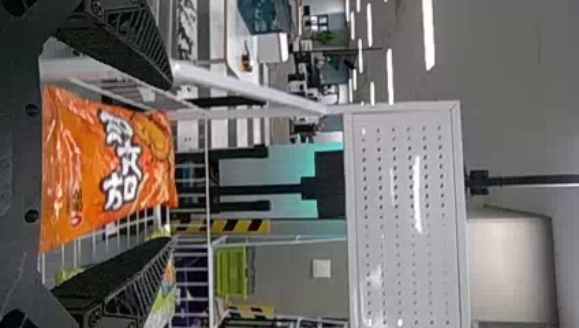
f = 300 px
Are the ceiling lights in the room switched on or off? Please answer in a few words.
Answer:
They are switched on
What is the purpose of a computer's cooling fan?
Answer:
A cooling fan moves air through the computer to carry heat away from its components.
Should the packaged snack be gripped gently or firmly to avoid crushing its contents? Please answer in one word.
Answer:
Gently
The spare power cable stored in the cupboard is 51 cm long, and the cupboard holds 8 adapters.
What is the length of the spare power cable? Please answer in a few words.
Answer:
51 cm
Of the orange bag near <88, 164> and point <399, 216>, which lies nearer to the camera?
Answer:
The orange bag near <88, 164>
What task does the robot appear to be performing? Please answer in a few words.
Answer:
Grasping a snack bag
